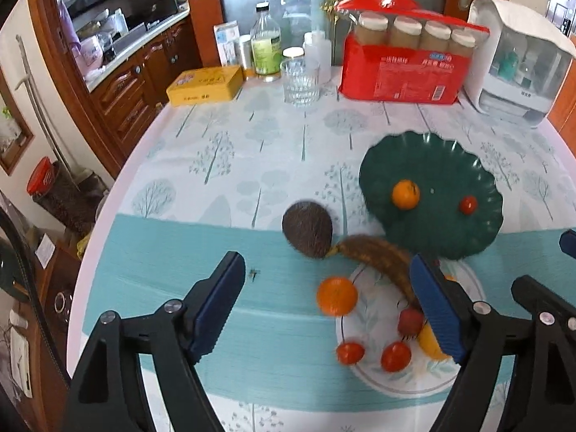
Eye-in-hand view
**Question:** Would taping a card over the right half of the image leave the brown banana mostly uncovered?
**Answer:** No.

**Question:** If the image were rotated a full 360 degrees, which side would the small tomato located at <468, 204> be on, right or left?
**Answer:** Right.

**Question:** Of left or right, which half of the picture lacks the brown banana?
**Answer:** Left.

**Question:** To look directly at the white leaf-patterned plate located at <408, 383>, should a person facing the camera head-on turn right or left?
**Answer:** Left.

